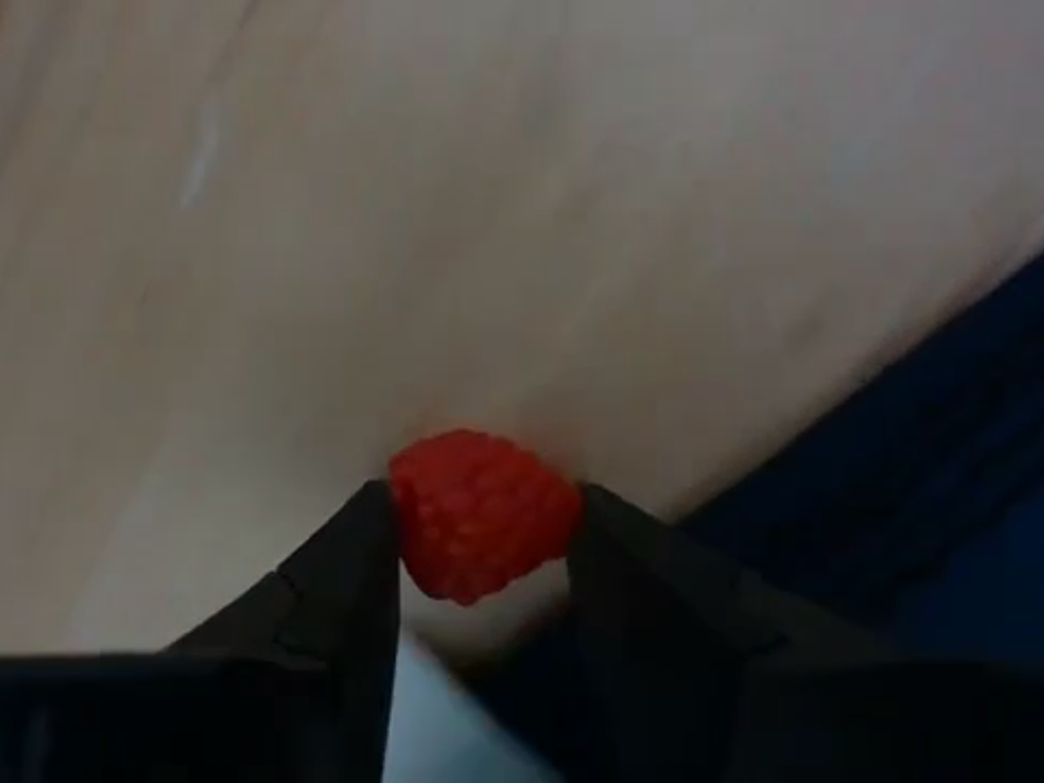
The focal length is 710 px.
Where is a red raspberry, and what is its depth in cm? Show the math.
Pixel: (488, 503)
Edges: (444, 433), (516, 577)
Size in pixels = sqrt((516 - 444)^2 + (577 - 433)^2) = 161 px
Physical size ≈ 2.3 cm
Distance = focal length * physical size / size in pixels = 710 * 2.3 / 161 = 10.1 cm
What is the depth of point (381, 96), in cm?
9.7
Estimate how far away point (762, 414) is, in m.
0.110
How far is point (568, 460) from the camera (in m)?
0.113
